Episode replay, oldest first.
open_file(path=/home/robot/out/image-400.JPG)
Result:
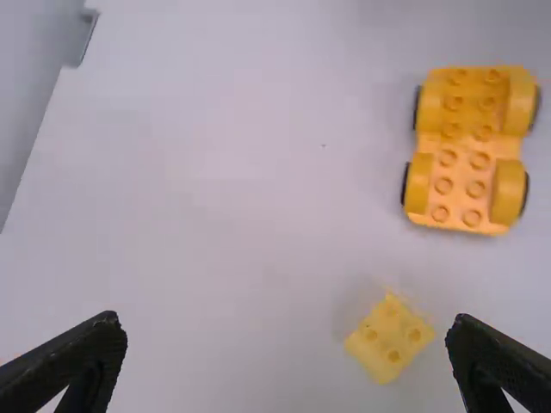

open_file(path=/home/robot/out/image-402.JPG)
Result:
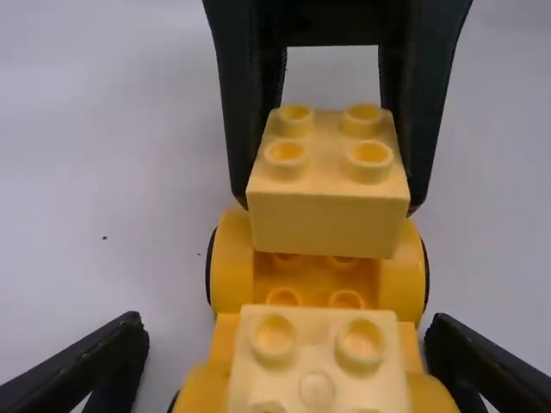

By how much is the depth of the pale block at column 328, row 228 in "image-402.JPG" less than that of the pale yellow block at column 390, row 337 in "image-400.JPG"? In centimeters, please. 11.3 centimeters.
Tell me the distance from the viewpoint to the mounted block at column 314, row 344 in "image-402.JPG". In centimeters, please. Approx. 6.5 centimeters.
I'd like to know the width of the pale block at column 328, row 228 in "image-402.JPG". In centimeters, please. Approx. 3.3 centimeters.
